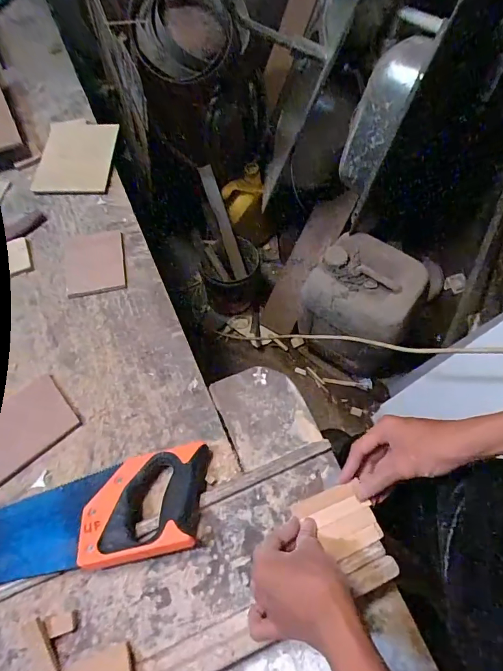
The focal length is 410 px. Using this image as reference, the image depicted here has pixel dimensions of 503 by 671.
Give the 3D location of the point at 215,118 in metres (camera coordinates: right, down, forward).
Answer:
(-0.107, -0.645, 1.223)

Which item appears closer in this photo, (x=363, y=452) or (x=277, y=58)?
(x=363, y=452)

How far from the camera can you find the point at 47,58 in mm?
856

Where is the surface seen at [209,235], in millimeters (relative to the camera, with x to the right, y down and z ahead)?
(-128, -307, 1258)

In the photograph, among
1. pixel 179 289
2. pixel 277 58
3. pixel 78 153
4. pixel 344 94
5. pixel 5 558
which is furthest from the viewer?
pixel 179 289

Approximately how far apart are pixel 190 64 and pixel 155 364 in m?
0.90

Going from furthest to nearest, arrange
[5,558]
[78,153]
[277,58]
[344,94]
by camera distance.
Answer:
1. [344,94]
2. [277,58]
3. [78,153]
4. [5,558]

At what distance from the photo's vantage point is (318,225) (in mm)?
1380

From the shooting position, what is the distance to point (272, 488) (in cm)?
48.5

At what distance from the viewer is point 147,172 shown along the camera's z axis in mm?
1166

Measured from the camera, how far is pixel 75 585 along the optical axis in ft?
1.46

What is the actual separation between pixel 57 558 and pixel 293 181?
123.6 centimetres

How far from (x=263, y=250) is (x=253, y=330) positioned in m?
0.35

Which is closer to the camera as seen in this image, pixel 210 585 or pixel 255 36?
pixel 210 585

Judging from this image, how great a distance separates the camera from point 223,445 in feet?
1.72

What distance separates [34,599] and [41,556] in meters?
0.04

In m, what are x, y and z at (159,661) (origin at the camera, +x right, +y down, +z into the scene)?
(-0.091, 0.324, 0.409)

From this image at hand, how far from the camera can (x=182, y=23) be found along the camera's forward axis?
3.486ft

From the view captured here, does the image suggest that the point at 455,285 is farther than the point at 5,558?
Yes

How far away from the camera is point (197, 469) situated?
0.49 meters

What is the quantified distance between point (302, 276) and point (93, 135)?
74.3 cm

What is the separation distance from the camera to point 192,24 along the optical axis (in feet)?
3.47

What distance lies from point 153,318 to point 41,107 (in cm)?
54.5
